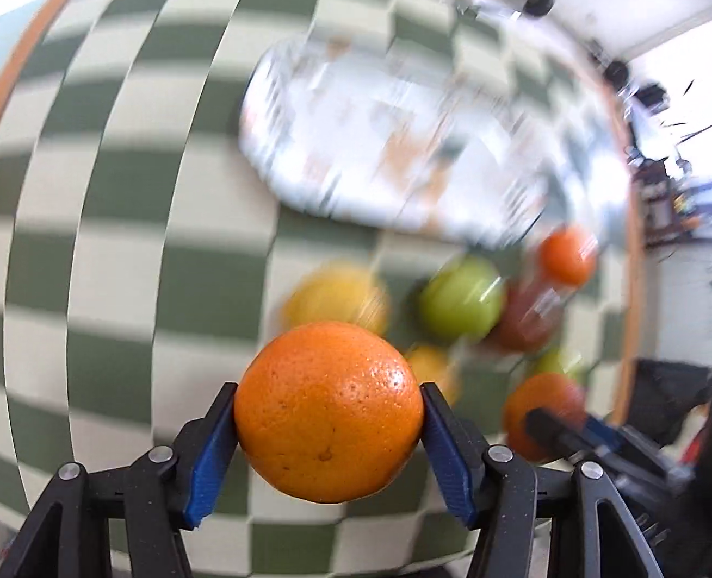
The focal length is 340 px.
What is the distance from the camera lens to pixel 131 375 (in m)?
0.202

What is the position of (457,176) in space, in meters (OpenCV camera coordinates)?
(0.091, -0.100, 0.275)

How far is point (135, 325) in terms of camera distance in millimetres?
204

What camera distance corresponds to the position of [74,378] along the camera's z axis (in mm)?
185

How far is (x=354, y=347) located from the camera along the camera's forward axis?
4.00 inches

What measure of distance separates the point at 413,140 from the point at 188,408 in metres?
0.282

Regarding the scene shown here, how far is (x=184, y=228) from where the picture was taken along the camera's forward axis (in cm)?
21.7

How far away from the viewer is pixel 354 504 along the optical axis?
0.248 meters

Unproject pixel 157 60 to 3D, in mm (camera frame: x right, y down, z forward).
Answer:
(-172, -210, 208)

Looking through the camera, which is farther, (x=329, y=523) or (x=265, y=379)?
(x=329, y=523)

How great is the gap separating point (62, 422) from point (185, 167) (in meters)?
0.237

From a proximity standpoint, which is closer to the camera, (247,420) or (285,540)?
(247,420)

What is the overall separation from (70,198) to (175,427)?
0.205 metres

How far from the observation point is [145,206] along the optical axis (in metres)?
0.208

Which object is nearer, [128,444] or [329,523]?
[128,444]

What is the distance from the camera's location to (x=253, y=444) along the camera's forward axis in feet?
0.303

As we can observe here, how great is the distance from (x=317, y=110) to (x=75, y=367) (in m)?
0.284
